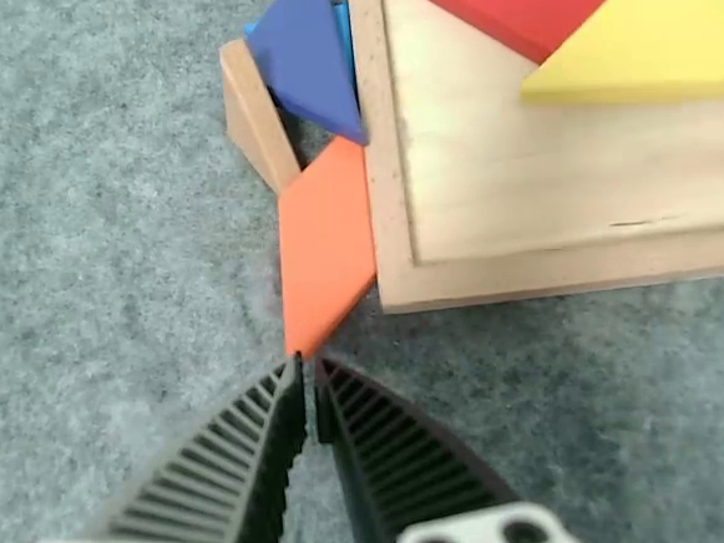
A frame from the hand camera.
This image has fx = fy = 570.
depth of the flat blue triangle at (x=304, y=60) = 15.0 cm
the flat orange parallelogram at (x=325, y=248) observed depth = 13.9 cm
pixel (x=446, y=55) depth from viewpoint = 15.4 cm
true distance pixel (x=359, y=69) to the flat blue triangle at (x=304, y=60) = 1.5 cm
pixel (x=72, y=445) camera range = 14.3 cm
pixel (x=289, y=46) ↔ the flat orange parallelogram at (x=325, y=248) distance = 5.7 cm
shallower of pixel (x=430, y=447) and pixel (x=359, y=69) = pixel (x=430, y=447)
